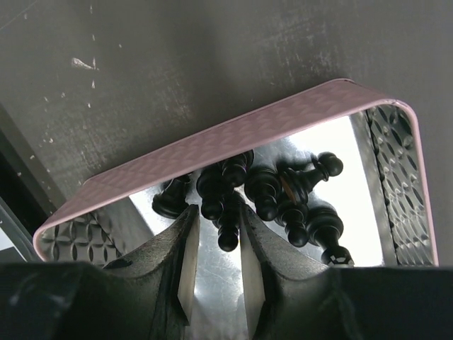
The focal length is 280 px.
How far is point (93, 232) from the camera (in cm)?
17.0
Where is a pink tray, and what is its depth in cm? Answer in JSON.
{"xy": [337, 98], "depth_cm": 11.2}
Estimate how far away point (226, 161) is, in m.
0.129
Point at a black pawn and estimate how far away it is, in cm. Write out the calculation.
Location: (168, 203)
Endpoints: (158, 213), (187, 187)
Size in the image = √((187 - 158)² + (213 - 187)²) = 39 px
True size ≈ 2.1 cm
Depth = focal length × true size / size in the image = 280 × 2.1 / 39 = 15.1 cm
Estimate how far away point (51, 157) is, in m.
0.162
